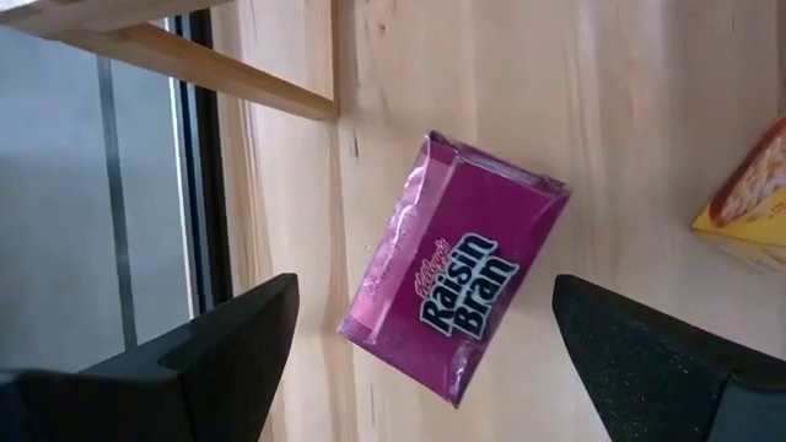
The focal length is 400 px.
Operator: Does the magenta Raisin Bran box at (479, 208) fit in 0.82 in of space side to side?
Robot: no
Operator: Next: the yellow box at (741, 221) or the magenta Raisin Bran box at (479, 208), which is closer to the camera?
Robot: the magenta Raisin Bran box
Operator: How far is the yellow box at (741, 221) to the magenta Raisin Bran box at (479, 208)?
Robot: 128 mm
